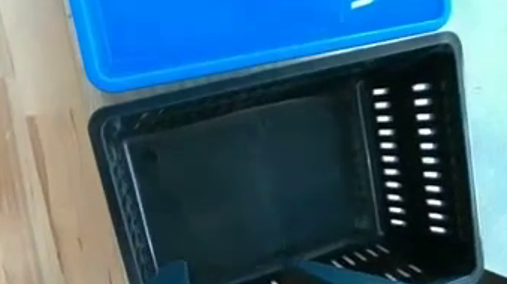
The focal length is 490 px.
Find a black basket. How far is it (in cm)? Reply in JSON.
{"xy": [278, 166], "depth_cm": 27.3}
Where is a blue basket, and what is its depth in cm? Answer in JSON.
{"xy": [205, 0], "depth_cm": 27.1}
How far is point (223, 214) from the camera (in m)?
0.278
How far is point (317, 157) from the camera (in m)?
0.272
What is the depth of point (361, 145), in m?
0.265
